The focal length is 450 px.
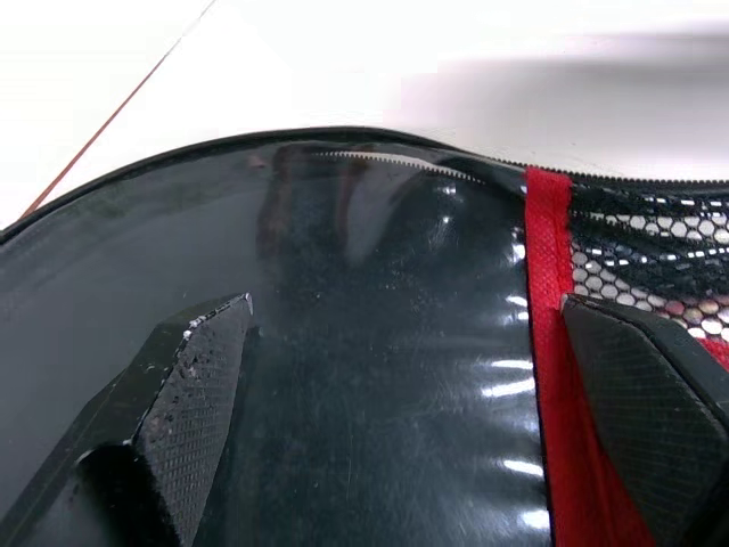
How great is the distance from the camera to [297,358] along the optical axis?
104mm

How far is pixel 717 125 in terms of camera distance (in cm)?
15.8

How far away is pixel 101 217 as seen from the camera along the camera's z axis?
133 mm

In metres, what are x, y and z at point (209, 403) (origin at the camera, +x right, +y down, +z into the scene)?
(-0.027, 0.022, 0.078)

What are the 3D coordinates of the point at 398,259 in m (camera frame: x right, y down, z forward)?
(0.009, -0.005, 0.118)

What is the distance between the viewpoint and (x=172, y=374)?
65mm

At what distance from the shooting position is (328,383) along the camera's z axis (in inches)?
3.93

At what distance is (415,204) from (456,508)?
0.077m

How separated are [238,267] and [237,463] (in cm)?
5.4

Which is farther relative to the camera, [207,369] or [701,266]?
[701,266]

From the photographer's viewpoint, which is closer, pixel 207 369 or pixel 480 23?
pixel 207 369

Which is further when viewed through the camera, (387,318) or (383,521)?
(387,318)

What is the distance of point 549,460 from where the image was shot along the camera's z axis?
86 mm

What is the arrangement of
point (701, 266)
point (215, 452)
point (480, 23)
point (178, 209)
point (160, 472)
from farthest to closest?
point (480, 23)
point (178, 209)
point (701, 266)
point (215, 452)
point (160, 472)

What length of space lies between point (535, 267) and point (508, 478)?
0.050 m

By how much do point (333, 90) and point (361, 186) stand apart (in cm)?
6.7

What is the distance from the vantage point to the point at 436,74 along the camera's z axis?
7.24 inches

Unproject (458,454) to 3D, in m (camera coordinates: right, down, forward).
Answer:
(0.019, 0.035, 0.089)

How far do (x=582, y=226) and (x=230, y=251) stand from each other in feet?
0.313

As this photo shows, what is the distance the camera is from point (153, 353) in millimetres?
69

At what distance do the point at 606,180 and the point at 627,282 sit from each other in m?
0.028

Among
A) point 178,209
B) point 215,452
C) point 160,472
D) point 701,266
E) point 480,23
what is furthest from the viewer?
point 480,23

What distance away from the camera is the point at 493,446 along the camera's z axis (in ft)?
0.293
